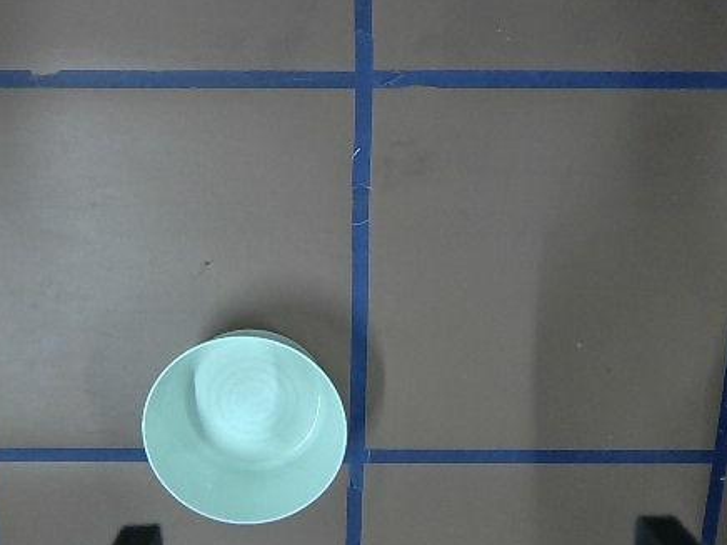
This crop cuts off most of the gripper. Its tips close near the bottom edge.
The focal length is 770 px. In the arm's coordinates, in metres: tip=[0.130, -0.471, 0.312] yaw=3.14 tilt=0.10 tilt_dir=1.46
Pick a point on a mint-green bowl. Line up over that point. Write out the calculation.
Mint-green bowl: at (242, 420)
Spot straight below the gripper: (363, 257)
Gap right in the image ≈ -0.078 m
Gap up in the image ≈ -0.106 m
Image right, in the arm's axes = (cos(yaw), sin(yaw)) = (cos(3.14), sin(3.14)) = (-1.000, 0.002)
Image up, in the arm's axes = (-sin(yaw), cos(yaw)) = (-0.002, -1.000)
Move = gap right × image right + gap up × image up = -0.078 × (-1.000, 0.002) + (-0.106) × (-0.002, -1.000) = (0.078, 0.106) m
Target = tip + move = (0.130, -0.471) + (0.078, 0.106) = (0.208, -0.365) m
Length of the move = √(0.078² + 0.106²) = 0.132 m
Lined up to begin with (within 0.02 m)? 0.132 ≥ 0.02, so no
